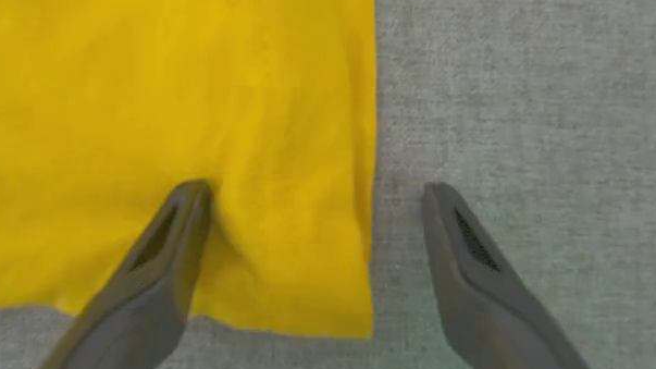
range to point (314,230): 9.2 cm
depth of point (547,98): 11.1 cm
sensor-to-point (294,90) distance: 9.1 cm
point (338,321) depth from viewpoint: 9.7 cm
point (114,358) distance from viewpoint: 7.1 cm
